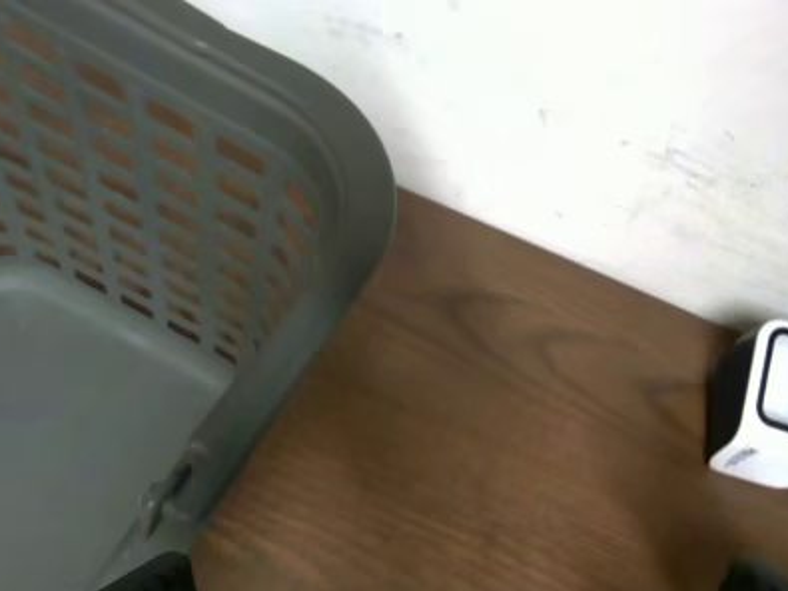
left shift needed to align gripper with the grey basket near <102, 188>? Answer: yes
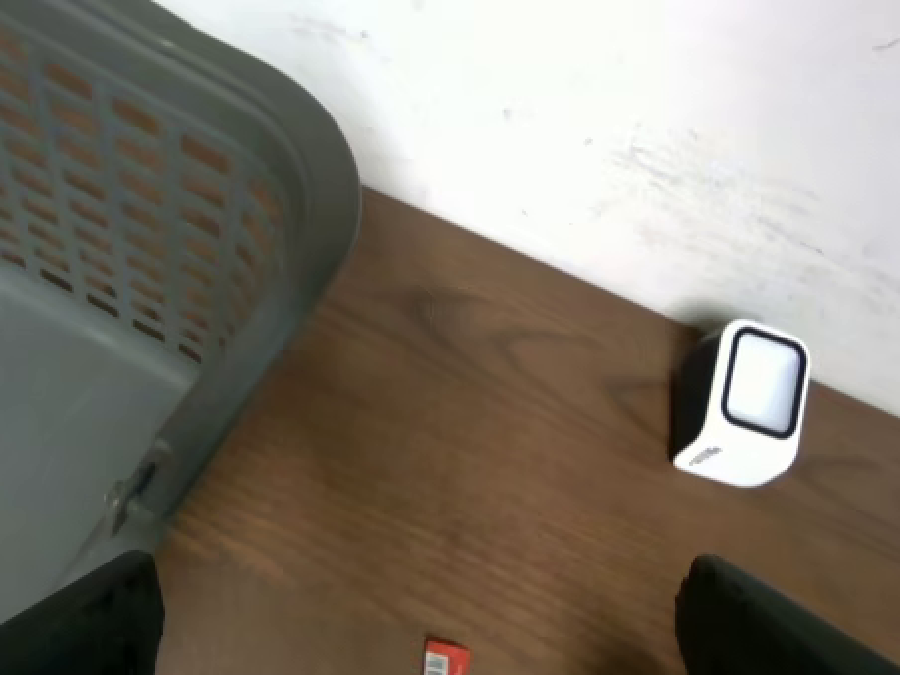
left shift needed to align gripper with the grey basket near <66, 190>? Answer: yes
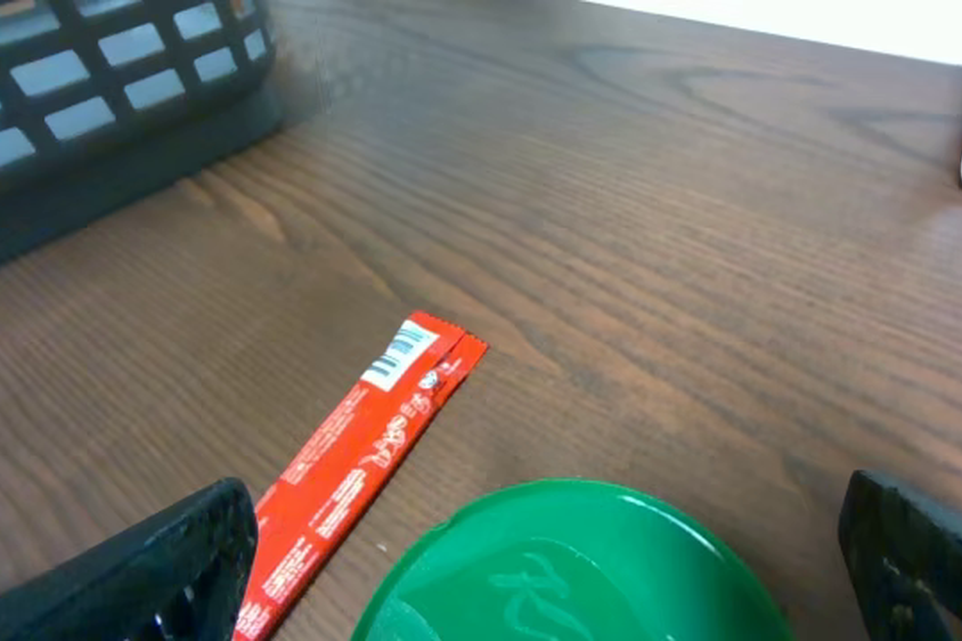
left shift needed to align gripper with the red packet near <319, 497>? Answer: yes
